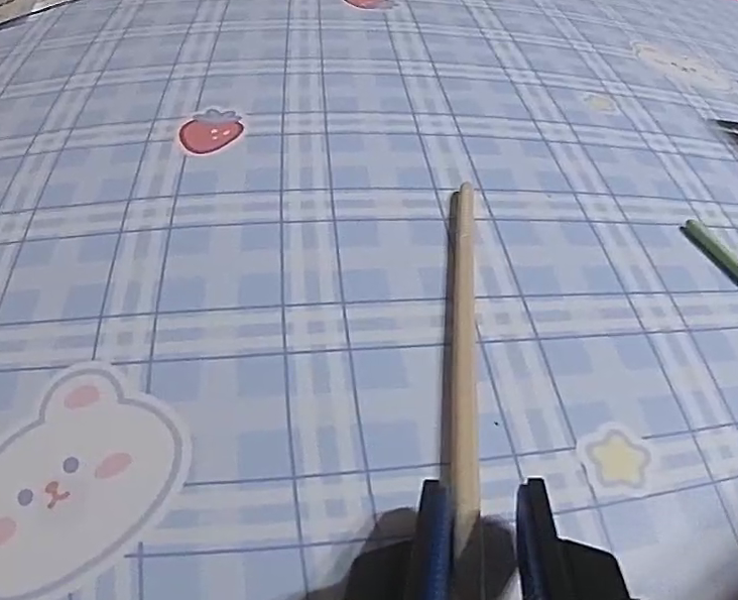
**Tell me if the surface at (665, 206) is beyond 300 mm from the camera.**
no

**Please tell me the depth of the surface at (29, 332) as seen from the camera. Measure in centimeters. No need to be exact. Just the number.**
15

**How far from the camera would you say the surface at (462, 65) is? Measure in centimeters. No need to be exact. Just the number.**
28

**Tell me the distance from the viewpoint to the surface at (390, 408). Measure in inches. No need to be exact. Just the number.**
6

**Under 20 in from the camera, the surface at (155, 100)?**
yes

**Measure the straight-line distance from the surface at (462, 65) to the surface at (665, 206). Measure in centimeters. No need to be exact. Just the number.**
12

